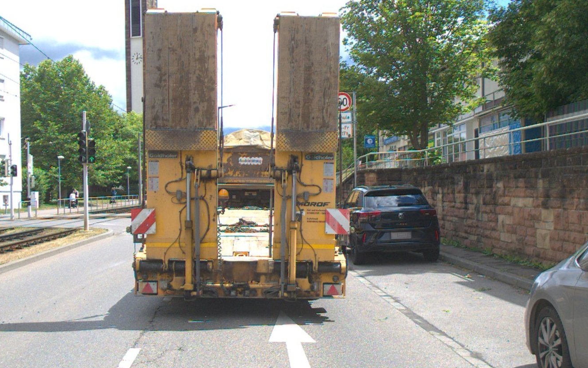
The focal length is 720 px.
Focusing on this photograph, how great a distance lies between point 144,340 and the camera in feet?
25.3

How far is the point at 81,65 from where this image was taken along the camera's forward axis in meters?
64.9

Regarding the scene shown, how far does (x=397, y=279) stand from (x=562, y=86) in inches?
291

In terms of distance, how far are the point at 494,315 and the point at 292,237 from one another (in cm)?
263

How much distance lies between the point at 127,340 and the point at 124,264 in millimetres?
7398

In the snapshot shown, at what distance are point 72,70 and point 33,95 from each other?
407 cm

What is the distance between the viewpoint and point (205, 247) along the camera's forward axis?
8.33 meters

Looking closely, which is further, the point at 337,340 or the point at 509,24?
the point at 509,24

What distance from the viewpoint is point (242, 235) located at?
397 inches

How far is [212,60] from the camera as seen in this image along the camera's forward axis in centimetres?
817

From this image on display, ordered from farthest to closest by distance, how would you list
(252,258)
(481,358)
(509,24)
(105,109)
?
(105,109)
(509,24)
(252,258)
(481,358)

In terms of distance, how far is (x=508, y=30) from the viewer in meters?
20.4

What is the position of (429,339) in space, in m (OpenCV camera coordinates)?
(1.40, 1.53, 7.49)

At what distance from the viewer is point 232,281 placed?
8492 millimetres

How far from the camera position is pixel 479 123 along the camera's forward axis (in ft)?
116

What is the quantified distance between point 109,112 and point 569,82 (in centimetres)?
5454

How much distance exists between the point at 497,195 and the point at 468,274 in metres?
2.24

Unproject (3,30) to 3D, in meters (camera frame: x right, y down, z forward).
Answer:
(-21.00, -10.55, 50.95)

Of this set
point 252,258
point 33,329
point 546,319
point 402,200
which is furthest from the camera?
point 402,200

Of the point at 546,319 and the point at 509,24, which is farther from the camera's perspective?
the point at 509,24

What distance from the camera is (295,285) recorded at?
831 cm

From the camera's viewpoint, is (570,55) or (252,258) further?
(570,55)

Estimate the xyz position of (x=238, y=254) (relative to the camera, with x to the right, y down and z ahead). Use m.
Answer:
(-0.68, 0.83, 8.75)
